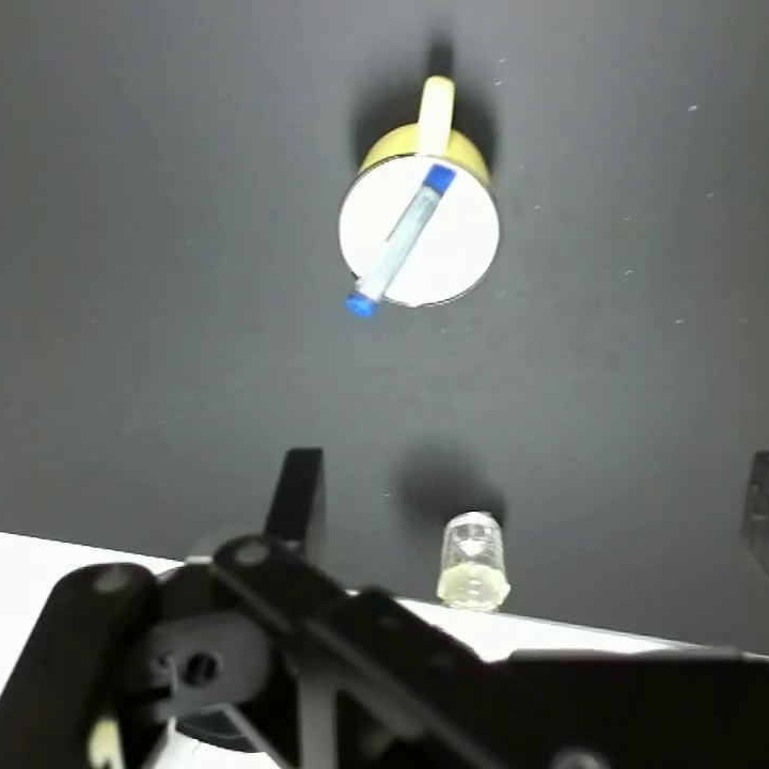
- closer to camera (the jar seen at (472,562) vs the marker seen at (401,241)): marker
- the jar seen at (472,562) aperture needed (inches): 2
